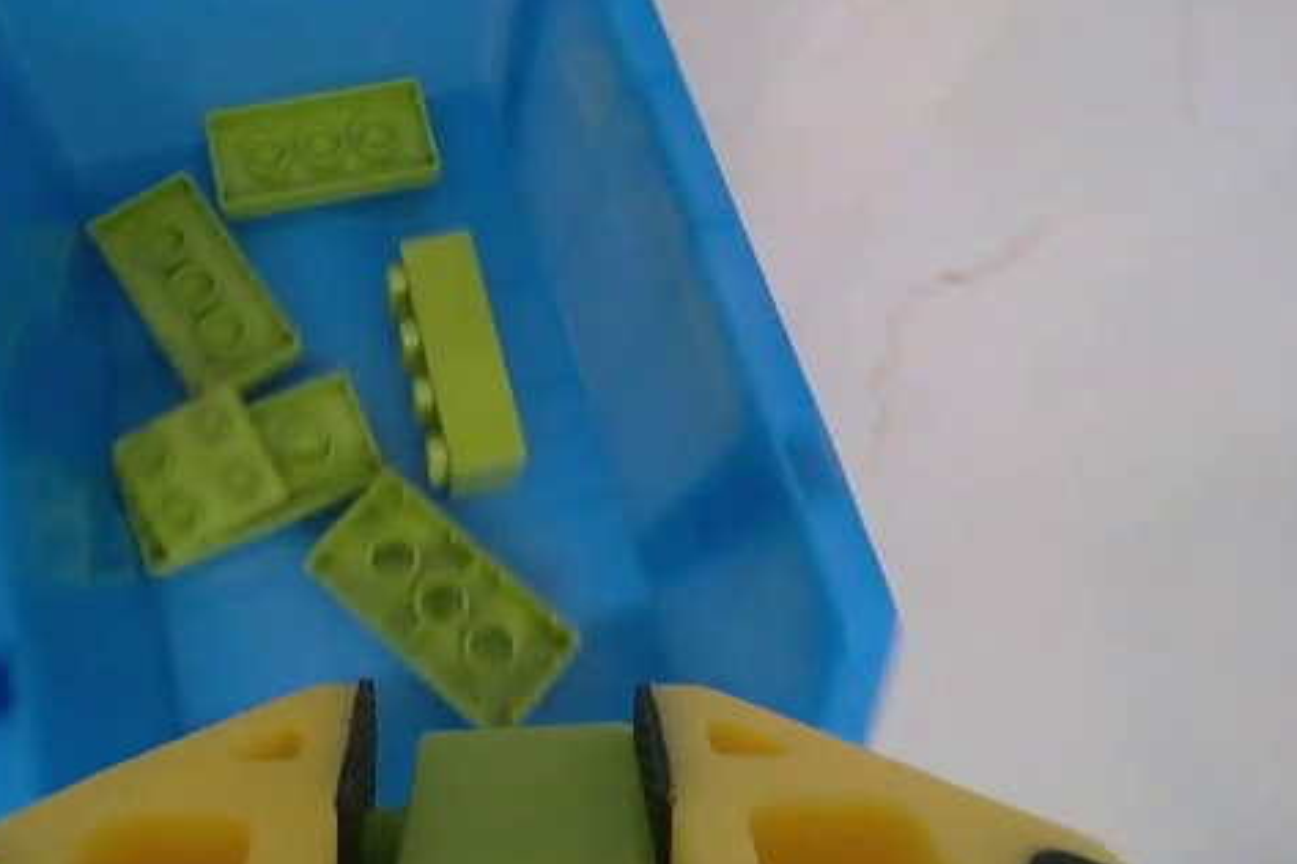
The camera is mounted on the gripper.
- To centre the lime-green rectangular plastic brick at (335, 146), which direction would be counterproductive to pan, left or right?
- Right.
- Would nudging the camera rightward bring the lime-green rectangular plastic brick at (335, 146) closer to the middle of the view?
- No.
